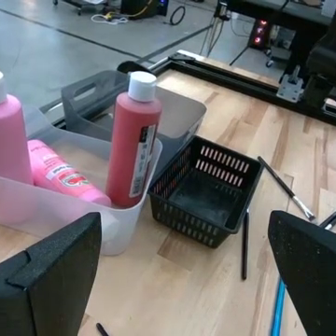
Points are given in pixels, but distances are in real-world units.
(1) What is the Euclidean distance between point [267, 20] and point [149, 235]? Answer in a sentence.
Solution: Point [267, 20] and point [149, 235] sit about 41.8 in from each other.
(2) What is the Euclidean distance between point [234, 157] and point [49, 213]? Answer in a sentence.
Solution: Point [234, 157] and point [49, 213] sit about 10.4 in from each other.
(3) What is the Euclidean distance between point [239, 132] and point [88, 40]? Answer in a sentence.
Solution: Point [239, 132] and point [88, 40] sit about 132.2 in from each other.
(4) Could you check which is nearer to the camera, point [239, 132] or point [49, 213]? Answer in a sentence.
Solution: Of the two, point [239, 132] and point [49, 213], the one nearest the camera is point [49, 213].
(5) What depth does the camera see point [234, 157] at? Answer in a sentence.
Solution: The camera is separated from point [234, 157] by 17.4 in.
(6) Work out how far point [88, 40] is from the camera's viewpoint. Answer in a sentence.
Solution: From the lens, point [88, 40] is about 136.5 in away.
